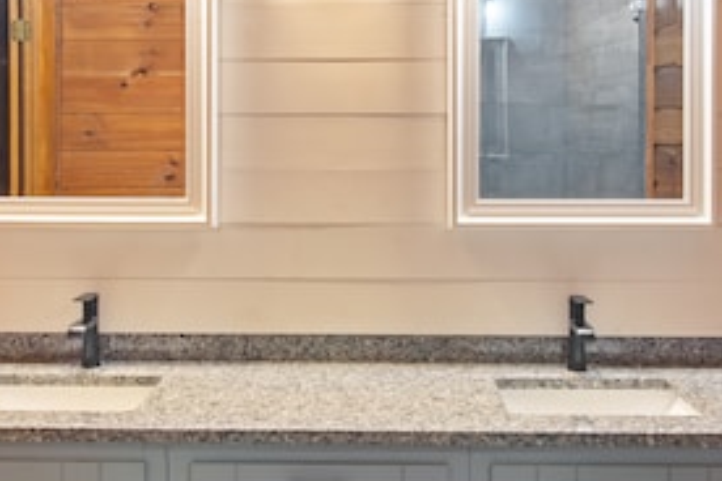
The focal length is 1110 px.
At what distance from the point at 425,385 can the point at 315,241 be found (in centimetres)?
45

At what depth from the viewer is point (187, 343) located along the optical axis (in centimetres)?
261

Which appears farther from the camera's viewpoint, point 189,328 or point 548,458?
point 189,328

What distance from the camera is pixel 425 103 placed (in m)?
2.57

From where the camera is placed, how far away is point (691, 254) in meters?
2.58

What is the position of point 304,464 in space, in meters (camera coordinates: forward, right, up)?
(2.08, -0.11, -0.42)

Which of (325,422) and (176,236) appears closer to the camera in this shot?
(325,422)

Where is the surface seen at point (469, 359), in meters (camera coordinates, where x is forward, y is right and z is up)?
(2.59, 0.25, -0.28)

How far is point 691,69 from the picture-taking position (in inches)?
100.0

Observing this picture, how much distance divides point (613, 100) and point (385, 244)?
615mm

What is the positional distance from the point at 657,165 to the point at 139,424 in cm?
130

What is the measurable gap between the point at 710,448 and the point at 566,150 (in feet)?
2.63

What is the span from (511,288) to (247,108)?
74 cm

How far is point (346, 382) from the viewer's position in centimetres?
241

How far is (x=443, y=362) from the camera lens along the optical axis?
259cm

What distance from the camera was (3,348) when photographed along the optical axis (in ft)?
8.58

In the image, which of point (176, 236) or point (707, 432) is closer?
point (707, 432)

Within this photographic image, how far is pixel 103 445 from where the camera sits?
2.08 metres

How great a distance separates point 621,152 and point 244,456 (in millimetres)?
1119

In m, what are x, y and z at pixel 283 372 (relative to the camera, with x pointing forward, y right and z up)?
(2.52, -0.18, -0.30)

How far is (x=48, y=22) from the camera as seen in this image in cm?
255
